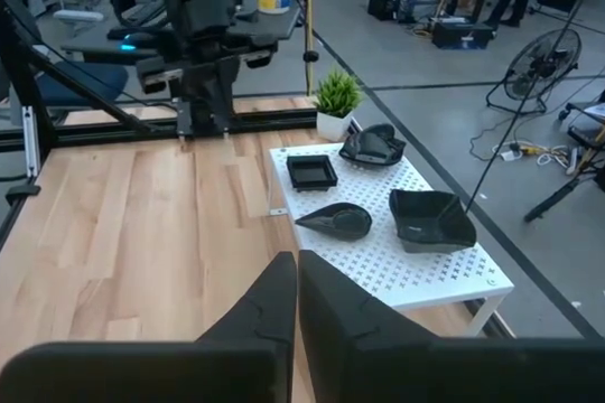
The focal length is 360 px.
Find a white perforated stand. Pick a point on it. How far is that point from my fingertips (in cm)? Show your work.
Where the fingertips would meet: at (298, 265), depth ≈ 10.9 cm
White perforated stand: at (418, 280), depth ≈ 40.5 cm
Ahead = object depth − fingertip depth = 40.5 − 10.9 = 29.6 cm
Right of the fingertips ≈ 16.4 cm
Down from the fingertips ≈ 6.8 cm
Total distance = √(ahead² + right² + down²) = √(29.6² + 16.4² + 6.8²) = 34.5 cm
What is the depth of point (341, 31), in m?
4.423
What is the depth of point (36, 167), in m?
0.766
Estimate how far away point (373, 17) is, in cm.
491.9
